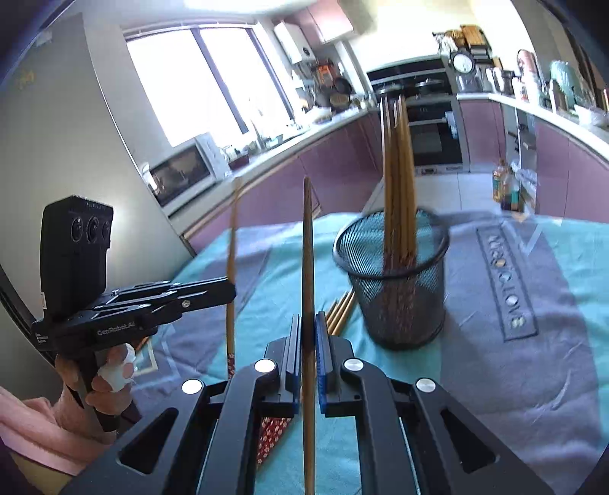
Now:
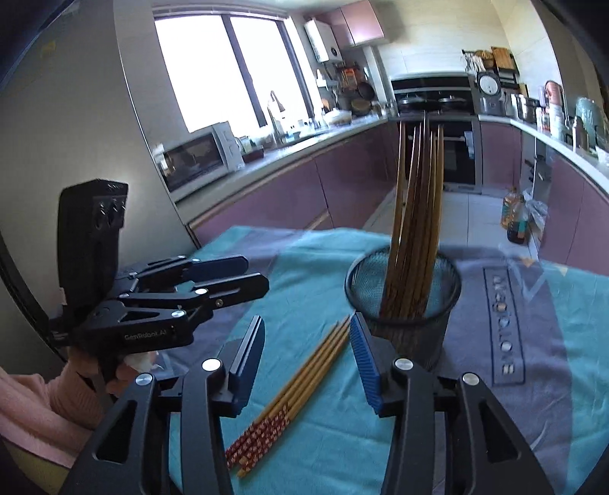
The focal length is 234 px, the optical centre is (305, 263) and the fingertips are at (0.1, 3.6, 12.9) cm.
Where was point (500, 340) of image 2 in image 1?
[504, 295]
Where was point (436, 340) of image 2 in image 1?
[435, 301]
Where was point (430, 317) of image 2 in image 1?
[421, 266]
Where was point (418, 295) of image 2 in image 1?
[405, 250]
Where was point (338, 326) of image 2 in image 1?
[337, 304]
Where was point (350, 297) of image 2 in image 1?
[343, 258]
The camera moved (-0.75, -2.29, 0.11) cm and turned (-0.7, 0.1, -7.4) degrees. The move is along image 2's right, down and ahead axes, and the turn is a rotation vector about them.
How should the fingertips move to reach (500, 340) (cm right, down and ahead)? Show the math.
Same point in image 1: (504, 295)
Lens distortion: too large to triangulate
Depth ≈ 15.6 cm
Right of the camera ≈ 18.6 cm
Down from the camera ≈ 7.4 cm
Offset = (right, down, depth) − fingertips = (18.6, 7.4, 15.6) − (0.1, 3.6, 12.9) = (18.5, 3.8, 2.7) cm
Is that point where the fingertips would close? no
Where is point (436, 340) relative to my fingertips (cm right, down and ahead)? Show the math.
Same point in image 1: (435, 301)
Lens distortion: too large to triangulate
Depth ≈ 14.4 cm
Right of the camera ≈ 9.4 cm
Down from the camera ≈ 5.6 cm
Offset = (right, down, depth) − fingertips = (9.4, 5.6, 14.4) − (0.1, 3.6, 12.9) = (9.3, 2.0, 1.5) cm
Is that point where the fingertips would close? no
